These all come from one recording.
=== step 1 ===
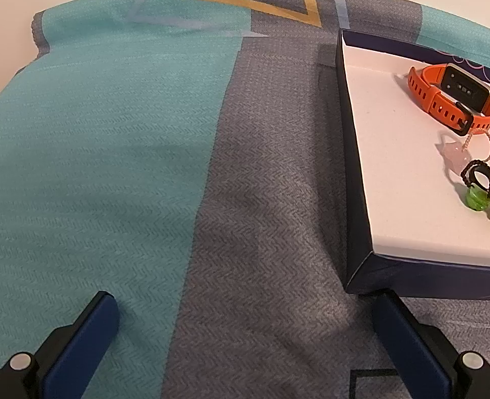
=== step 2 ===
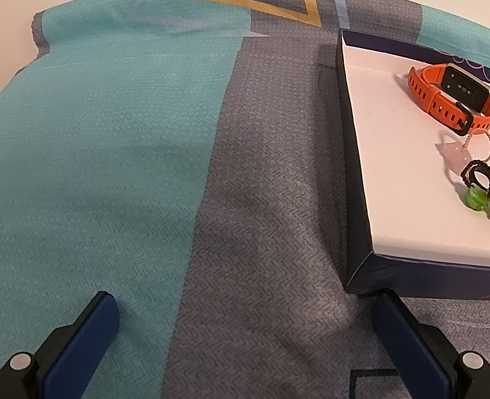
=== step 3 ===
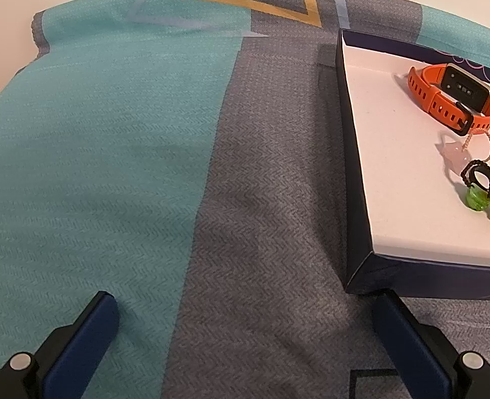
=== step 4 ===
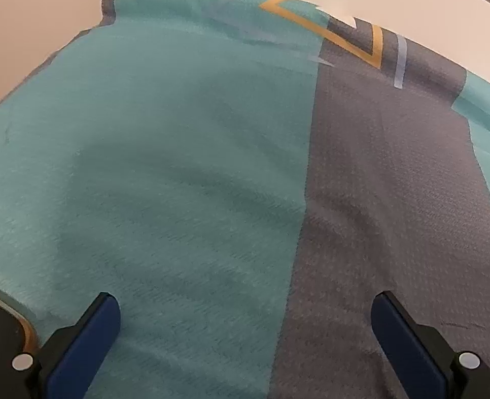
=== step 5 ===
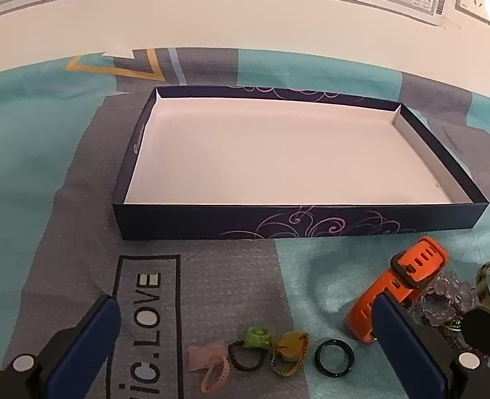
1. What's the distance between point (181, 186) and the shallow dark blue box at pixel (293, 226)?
About 3.6 inches
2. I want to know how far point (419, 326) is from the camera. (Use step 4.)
About 3.2 inches
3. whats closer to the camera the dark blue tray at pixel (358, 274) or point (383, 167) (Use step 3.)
The dark blue tray at pixel (358, 274)
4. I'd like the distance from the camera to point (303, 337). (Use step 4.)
About 4.6 inches
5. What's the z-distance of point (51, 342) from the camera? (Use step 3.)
About 2.8 inches
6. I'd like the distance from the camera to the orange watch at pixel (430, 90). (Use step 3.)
About 6.7 inches
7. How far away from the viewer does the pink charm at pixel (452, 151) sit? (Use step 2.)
About 6.2 inches
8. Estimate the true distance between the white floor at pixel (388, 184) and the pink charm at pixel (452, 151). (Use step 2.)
About 2.3 inches
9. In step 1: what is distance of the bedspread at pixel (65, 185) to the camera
About 5.8 inches
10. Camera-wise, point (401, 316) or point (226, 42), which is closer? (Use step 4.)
Point (401, 316)
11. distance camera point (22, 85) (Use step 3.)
About 9.1 inches
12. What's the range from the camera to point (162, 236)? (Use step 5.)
About 7.7 inches
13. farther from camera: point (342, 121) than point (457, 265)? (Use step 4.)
Yes
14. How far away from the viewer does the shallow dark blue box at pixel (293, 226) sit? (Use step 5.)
About 7.9 inches
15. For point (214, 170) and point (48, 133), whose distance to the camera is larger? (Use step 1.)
Point (48, 133)
